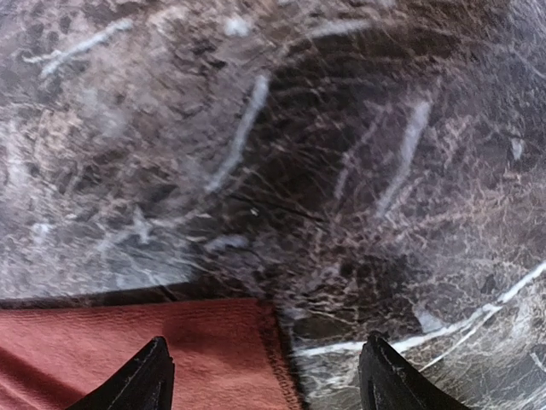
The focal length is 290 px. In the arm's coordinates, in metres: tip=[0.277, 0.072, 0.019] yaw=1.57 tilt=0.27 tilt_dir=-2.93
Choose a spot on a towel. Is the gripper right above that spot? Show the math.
Towel: pixel (60, 354)
Spot straight below the gripper: (267, 339)
Offset right in the image ≈ -0.108 m
Offset up in the image ≈ -0.027 m
Image right, in the arm's axes = (cos(yaw), sin(yaw)) = (cos(1.57), sin(1.57)) = (0.001, 1.000)
Image up, in the arm's axes = (-sin(yaw), cos(yaw)) = (-1.000, 0.001)
Move = offset right · image right + offset up · image up = -0.108 · (0.001, 1.000) + (-0.027) · (-1.000, 0.001) = (0.027, -0.108) m
New position = tip + move = (0.277, 0.072) + (0.027, -0.108) = (0.304, -0.036) m
Length of the move = √(0.027² + (-0.108)²) = 0.111 m
Lined up (within 0.02 m)? 0.111 ≥ 0.02, so no
